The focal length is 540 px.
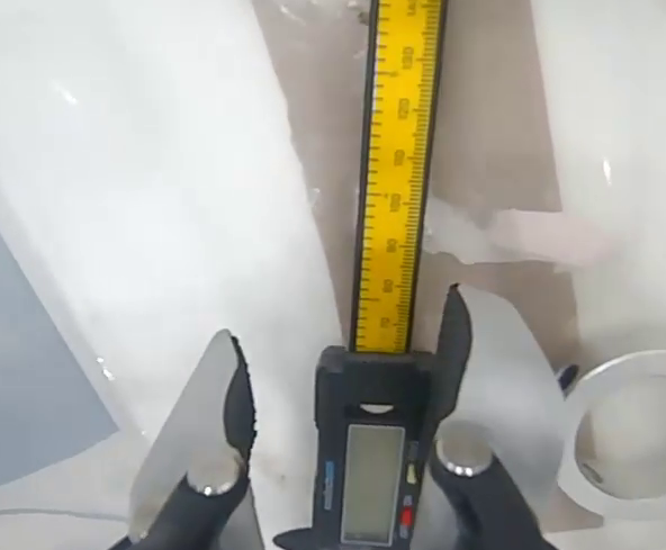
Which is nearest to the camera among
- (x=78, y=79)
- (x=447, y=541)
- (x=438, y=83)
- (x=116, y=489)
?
(x=447, y=541)

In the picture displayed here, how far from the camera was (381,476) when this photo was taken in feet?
0.403

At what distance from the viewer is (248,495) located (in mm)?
82

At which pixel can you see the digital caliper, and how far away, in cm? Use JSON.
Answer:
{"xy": [396, 113], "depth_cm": 11.5}

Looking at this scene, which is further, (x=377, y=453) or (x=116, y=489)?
(x=116, y=489)

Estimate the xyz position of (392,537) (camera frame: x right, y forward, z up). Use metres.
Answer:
(0.015, 0.126, -0.065)

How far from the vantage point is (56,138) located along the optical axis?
143 millimetres

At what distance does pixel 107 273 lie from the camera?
15.2cm

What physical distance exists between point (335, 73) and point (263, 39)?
0.018 m

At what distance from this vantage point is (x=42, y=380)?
0.167 m

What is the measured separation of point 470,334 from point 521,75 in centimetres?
5.8

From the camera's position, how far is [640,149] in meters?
0.121

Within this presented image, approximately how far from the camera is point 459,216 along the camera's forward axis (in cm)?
13.2

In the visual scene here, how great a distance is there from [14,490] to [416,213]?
0.173 metres

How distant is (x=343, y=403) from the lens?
12.0cm

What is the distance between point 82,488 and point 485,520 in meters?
0.156

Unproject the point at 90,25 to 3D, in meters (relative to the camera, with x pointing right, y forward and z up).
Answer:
(-0.057, 0.133, 0.059)

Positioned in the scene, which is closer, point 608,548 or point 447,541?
point 447,541
